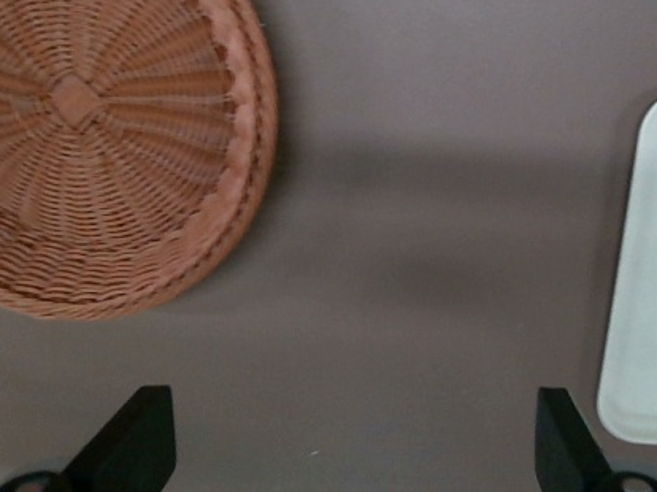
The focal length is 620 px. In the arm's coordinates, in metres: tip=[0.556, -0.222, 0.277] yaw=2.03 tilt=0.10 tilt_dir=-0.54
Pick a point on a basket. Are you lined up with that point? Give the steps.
Basket: pixel (86, 115)
Spot straight below the gripper: (418, 186)
Error right in the image ≈ -0.229 m
Error up in the image ≈ 0.053 m
Image right, in the arm's axes = (cos(yaw), sin(yaw)) = (cos(2.03), sin(2.03)) = (-0.443, 0.896)
Image up, in the arm's axes = (-sin(yaw), cos(yaw)) = (-0.896, -0.443)
Move = error right × image right + error up × image up = -0.229 × (-0.443, 0.896) + 0.053 × (-0.896, -0.443) = (0.054, -0.229) m
New position = tip + move = (0.556, -0.222) + (0.054, -0.229) = (0.610, -0.451) m
Distance to move = √(0.054² + (-0.229)²) = 0.235 m
Lined up (within 0.02 m)? 0.235 ≥ 0.02, so no
